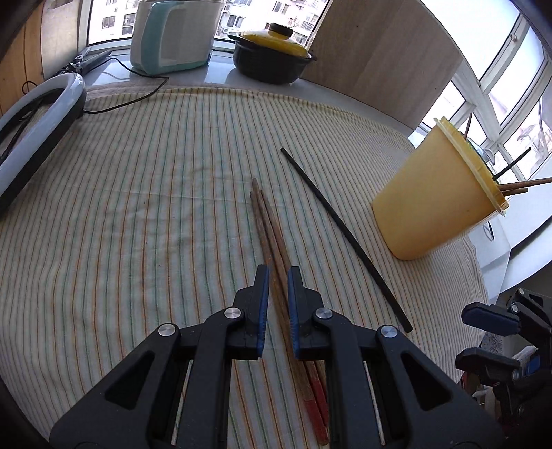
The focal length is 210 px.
The 3D distance between pixel (350, 217) and pixel (396, 148) comes to 31.3 cm.
From where the picture was taken, pixel (402, 219) is about 19.7 cm away.
In camera coordinates, pixel (203, 251) has a depth of 14.7 cm.
